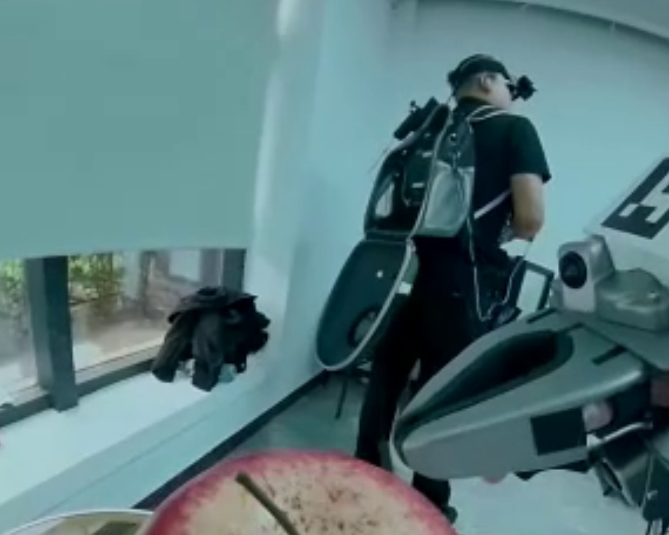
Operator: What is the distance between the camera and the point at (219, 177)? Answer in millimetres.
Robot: Approximately 1503 millimetres.
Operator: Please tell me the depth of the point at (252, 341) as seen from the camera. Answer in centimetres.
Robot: Approximately 159.7 centimetres.
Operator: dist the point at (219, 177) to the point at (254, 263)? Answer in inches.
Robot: Approximately 19.6 inches.
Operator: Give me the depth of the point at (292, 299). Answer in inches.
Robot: Approximately 72.0 inches.
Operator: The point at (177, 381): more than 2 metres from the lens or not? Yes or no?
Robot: No.
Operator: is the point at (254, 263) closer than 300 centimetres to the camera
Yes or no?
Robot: Yes.
